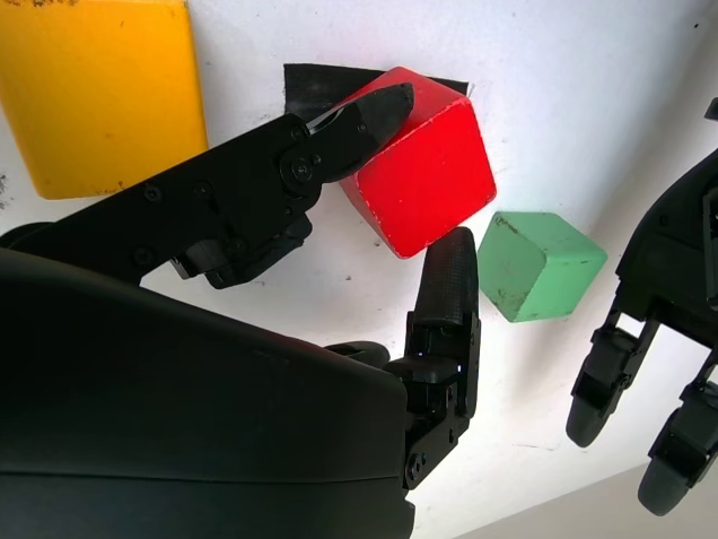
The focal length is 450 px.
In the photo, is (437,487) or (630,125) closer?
(630,125)

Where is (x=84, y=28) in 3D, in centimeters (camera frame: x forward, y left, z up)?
(10.3, 6.3, 5.5)

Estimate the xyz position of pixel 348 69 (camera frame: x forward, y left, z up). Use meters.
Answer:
(0.178, 0.004, 0.080)

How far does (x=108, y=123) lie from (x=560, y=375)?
44.1 cm

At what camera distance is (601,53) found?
219 millimetres

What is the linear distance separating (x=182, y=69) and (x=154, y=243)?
6.2 centimetres

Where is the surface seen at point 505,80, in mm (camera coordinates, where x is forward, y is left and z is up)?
(209, -70, 90)

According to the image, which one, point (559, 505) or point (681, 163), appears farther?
point (559, 505)

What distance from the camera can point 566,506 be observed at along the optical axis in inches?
29.55

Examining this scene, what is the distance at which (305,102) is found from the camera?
0.18 meters

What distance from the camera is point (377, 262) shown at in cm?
25.0

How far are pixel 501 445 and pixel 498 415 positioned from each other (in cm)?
8.2

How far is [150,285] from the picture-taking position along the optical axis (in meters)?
0.20

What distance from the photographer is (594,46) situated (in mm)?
215

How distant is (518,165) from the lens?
245 mm

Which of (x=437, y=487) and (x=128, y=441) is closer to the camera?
(x=128, y=441)

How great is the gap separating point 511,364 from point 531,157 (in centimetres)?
20.4

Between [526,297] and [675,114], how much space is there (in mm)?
154

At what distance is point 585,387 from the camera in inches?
11.50

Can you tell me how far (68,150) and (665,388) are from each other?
0.71 meters

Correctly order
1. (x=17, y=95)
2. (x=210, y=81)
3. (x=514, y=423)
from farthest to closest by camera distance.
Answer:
(x=514, y=423) > (x=210, y=81) > (x=17, y=95)

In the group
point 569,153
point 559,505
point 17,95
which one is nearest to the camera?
point 17,95

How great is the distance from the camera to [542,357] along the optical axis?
397 mm
